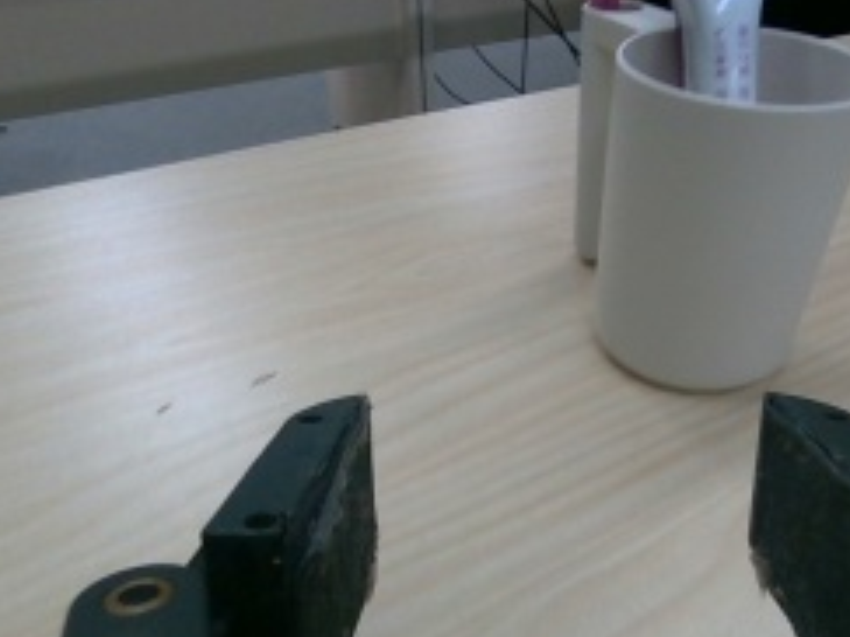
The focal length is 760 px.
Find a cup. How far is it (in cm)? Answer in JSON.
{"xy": [729, 201], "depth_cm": 20.5}
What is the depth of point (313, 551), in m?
0.075
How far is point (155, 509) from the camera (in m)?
0.202
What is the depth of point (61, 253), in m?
0.314
